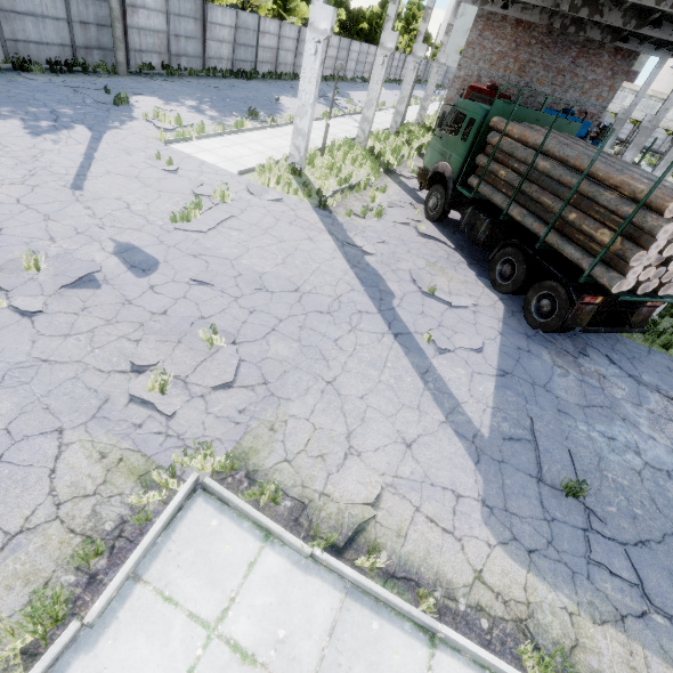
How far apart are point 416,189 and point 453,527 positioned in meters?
14.2

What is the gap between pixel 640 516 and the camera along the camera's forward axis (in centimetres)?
561

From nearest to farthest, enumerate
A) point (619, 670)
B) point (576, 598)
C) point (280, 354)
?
point (619, 670) → point (576, 598) → point (280, 354)

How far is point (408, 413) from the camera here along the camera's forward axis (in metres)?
6.04

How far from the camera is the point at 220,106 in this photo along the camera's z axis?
18.7m

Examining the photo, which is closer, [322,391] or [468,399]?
[322,391]

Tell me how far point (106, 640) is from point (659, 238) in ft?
31.3

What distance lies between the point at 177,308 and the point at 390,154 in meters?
15.8

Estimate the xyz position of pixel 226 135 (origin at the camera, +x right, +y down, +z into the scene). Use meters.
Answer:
(-4.63, -8.45, 15.22)

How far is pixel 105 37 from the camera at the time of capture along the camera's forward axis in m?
18.0

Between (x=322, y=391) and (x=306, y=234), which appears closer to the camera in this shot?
(x=322, y=391)

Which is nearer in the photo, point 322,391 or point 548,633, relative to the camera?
point 548,633

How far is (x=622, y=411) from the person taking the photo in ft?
24.5

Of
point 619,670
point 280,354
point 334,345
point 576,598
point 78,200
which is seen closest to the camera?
point 619,670

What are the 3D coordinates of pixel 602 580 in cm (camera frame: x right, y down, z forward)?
(340, 311, 471)

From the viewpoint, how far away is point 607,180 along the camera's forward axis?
722 cm

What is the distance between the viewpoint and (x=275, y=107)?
854 inches

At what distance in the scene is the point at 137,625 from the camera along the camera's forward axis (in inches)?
131

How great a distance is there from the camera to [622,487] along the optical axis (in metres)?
5.95

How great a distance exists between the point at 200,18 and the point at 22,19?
1092 cm

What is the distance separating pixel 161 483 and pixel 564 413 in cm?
694

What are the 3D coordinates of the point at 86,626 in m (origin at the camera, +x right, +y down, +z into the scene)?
(-2.22, 2.57, 3.24)

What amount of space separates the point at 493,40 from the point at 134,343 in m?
31.6
